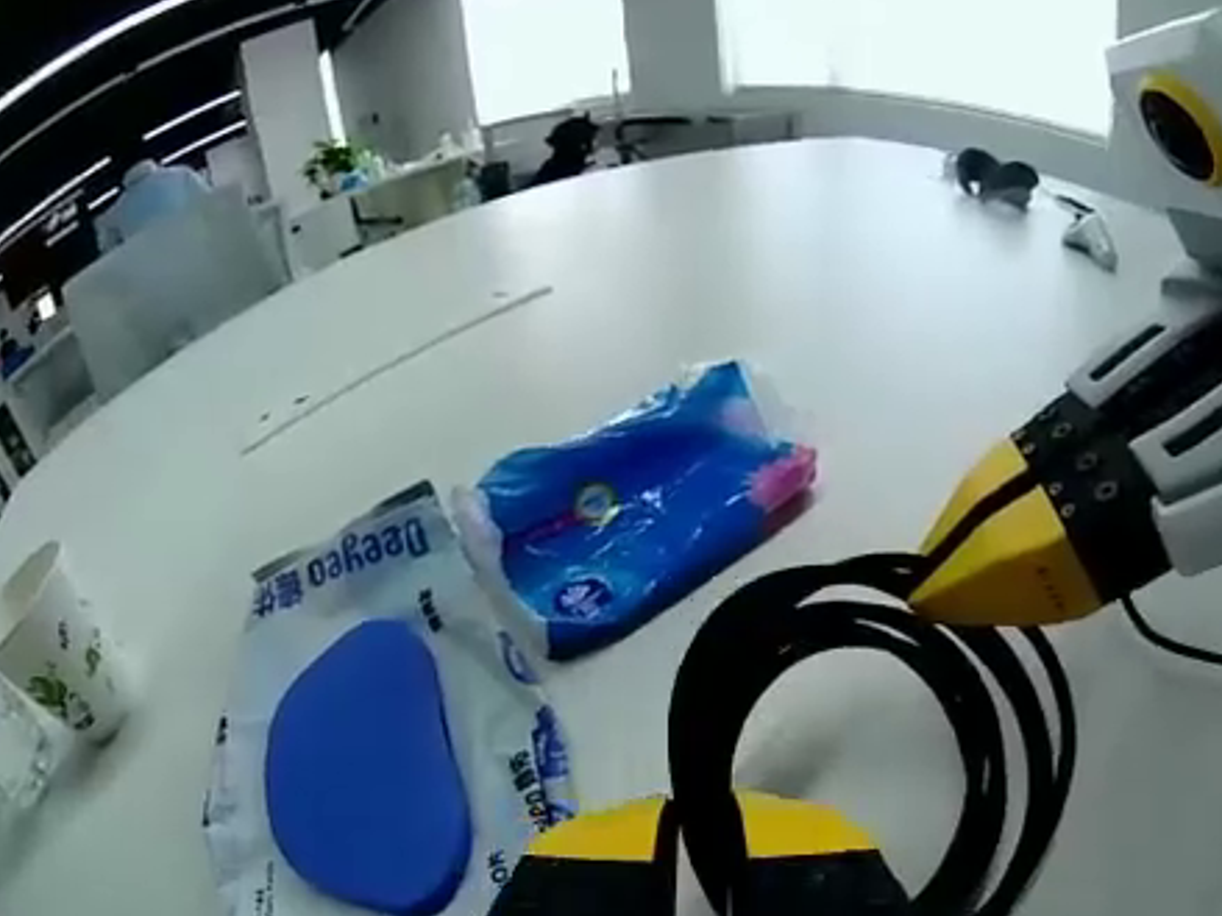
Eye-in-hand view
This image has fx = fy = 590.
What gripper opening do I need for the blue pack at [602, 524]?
7.4 centimeters.
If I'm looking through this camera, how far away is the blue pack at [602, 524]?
22.7 centimeters.
